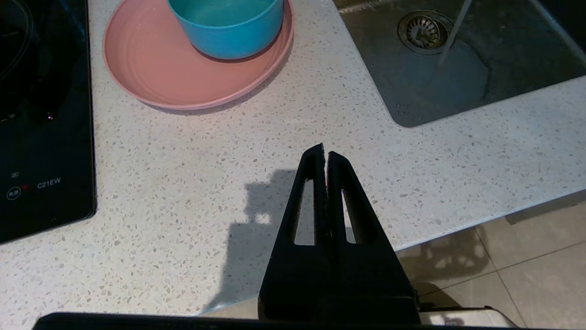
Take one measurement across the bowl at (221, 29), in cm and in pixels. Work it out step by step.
Physical span: about 9.5 cm
Endpoints: (182, 29), (279, 29)
Apparent span = 279 - 182 = 97 px
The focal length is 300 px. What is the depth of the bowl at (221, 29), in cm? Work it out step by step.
Depth = focal length * physical span / apparent span = 300 * 9.5 / 97 = 29.4 cm
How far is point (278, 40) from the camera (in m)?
0.31
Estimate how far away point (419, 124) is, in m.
0.28
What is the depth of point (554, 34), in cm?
31.8
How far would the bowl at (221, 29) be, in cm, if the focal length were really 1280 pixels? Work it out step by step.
Depth = focal length * physical span / apparent span = 1280 * 9.5 / 97 = 125.4 cm
